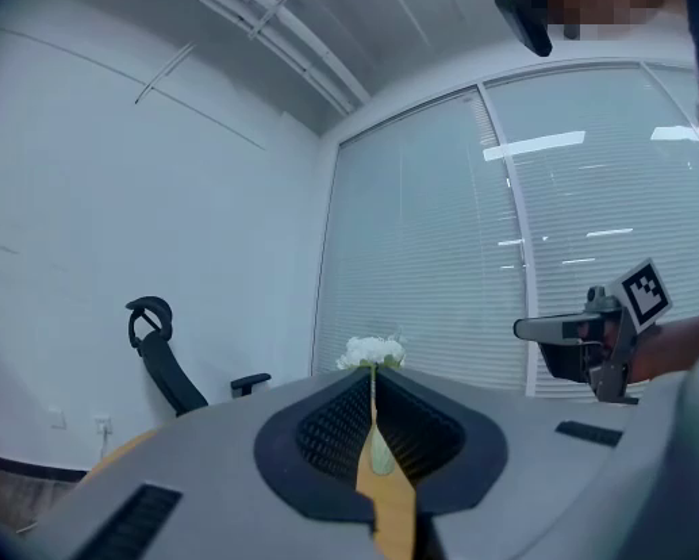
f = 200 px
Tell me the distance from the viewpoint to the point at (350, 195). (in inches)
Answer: About 49.2 inches
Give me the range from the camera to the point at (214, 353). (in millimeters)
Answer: About 1010 millimeters
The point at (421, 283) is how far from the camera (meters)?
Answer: About 0.857 meters
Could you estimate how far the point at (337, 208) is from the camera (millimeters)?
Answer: About 1310 millimeters
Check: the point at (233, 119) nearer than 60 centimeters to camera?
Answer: No
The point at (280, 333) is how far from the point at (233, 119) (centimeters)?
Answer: About 147.0 centimeters
